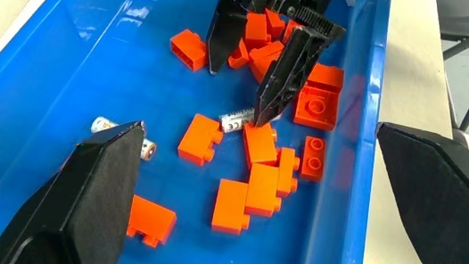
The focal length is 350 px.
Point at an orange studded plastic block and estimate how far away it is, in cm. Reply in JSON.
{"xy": [202, 133], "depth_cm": 23.5}
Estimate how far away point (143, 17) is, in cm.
30.1
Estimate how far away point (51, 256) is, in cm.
6.0
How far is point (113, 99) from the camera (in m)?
0.26
